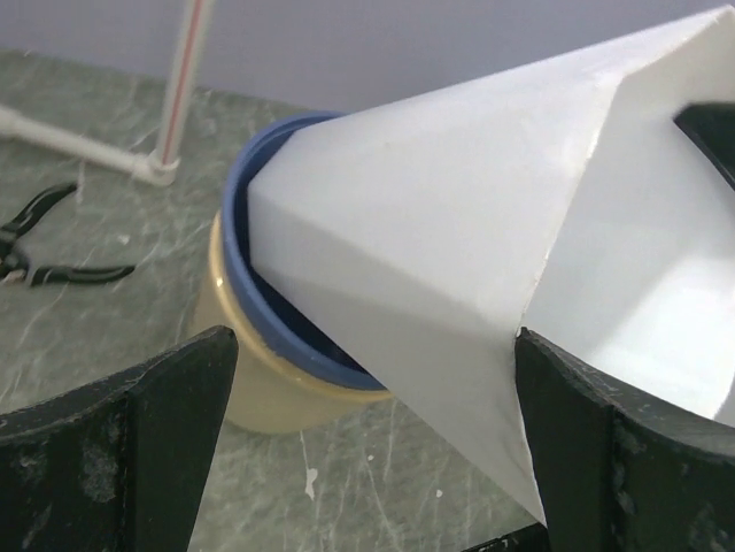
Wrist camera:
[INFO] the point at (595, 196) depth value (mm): 272
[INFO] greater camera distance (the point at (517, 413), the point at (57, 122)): point at (57, 122)
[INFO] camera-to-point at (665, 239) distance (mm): 278
